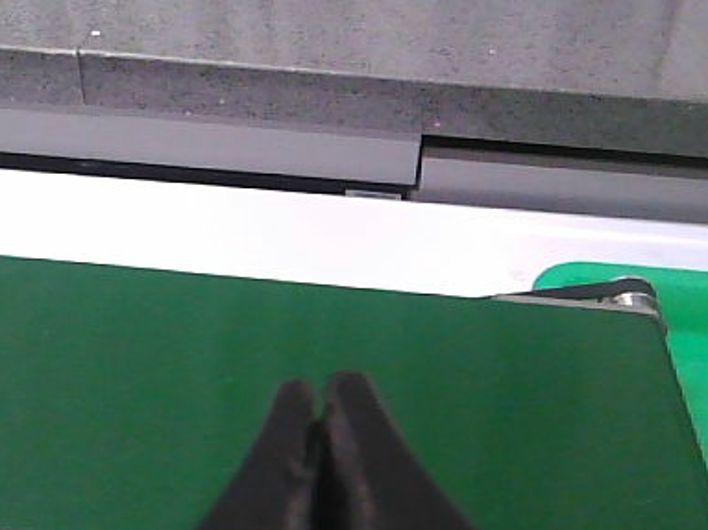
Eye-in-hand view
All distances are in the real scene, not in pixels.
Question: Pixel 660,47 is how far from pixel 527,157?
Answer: ~11.9 centimetres.

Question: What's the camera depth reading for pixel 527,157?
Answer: ~61.2 centimetres.

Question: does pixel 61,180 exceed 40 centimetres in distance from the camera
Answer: Yes.

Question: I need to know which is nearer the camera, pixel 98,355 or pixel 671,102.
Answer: Pixel 98,355.

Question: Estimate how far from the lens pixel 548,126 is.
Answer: ~57.4 centimetres.

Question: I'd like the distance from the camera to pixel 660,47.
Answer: ~61.9 centimetres.

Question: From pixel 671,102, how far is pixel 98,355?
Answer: ~37.3 centimetres.

